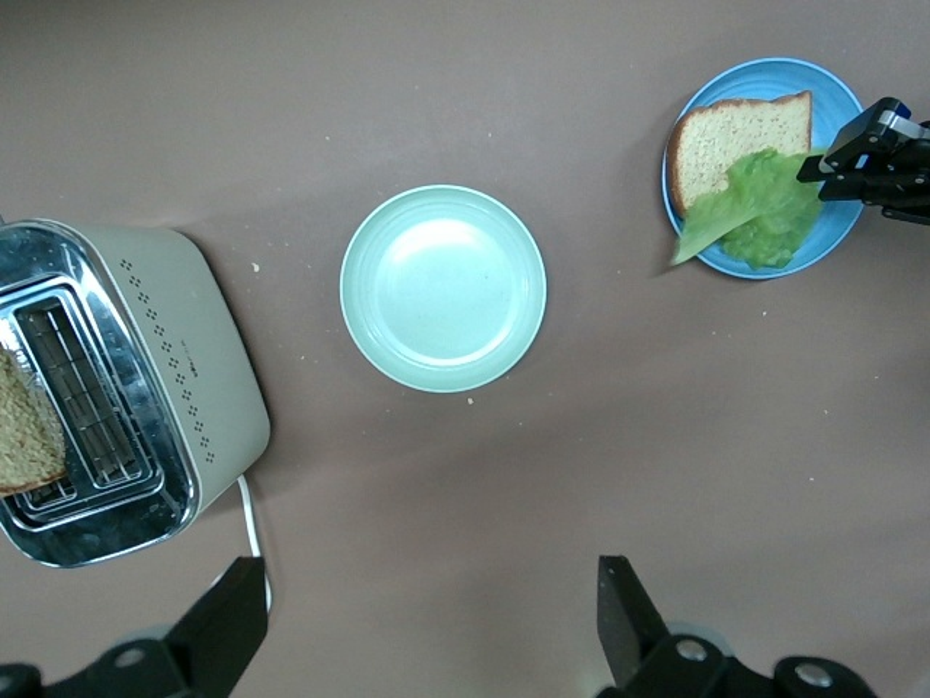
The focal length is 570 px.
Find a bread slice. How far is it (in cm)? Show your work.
Pixel: (712, 137)
Opposite edges: (668, 173), (811, 99)
Size in the image = √((811 - 668)² + (173 - 99)²) = 161 px
Real size ≈ 15.0 cm
Depth = focal length × real size / size in the image = 570 × 15.0 / 161 = 53.1 cm
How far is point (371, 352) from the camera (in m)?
0.557
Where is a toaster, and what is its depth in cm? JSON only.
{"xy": [118, 326], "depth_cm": 38.9}
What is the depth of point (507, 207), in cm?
55.1
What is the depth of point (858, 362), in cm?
58.1
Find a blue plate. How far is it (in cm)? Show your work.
Pixel: (443, 275)
Opposite edges: (370, 215), (516, 361)
Size in the image = √((516 - 370)² + (361 - 215)²) = 206 px
Real size ≈ 19.8 cm
Depth = focal length × real size / size in the image = 570 × 19.8 / 206 = 54.8 cm
